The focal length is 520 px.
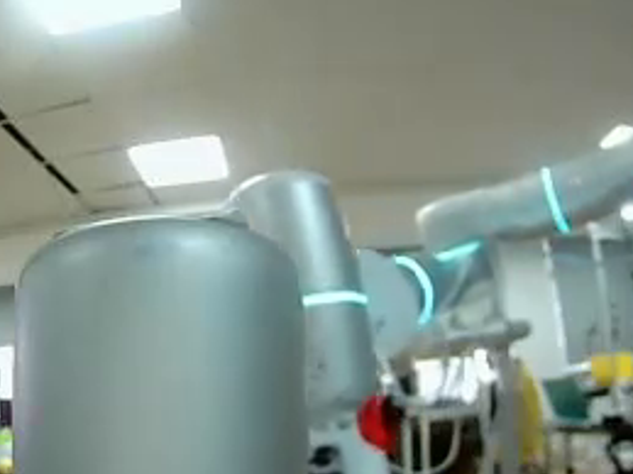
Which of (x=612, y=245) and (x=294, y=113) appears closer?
(x=294, y=113)

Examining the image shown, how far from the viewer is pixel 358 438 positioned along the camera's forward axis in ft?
1.16

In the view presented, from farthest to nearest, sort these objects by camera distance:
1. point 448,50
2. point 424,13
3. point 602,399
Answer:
point 602,399
point 448,50
point 424,13

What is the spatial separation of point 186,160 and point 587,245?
180.88 inches

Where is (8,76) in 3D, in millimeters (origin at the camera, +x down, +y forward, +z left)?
(-867, 2190, 1477)

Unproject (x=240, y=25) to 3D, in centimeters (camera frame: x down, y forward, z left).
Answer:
(-100.5, 229.9, 30.4)

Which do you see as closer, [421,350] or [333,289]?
[333,289]

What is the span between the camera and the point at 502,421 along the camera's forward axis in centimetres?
216.0

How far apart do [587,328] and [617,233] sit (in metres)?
1.18

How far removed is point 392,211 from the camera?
4795 mm

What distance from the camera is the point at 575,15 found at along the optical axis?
2.38 metres

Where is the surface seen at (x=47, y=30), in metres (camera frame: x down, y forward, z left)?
(-0.985, 1.991, 1.138)

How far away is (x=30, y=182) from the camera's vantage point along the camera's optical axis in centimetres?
326.9

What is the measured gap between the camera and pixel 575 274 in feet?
17.93

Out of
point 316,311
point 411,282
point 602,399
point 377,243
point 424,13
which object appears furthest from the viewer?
point 377,243

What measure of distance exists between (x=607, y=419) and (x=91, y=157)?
3.27m

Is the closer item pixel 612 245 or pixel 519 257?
pixel 612 245

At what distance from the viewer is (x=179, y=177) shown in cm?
368.7

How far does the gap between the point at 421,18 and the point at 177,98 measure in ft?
4.61

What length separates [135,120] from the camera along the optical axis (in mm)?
2886

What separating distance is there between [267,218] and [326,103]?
279.5 centimetres

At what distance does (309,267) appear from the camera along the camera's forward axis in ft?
1.27

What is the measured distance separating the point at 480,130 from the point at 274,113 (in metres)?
1.52
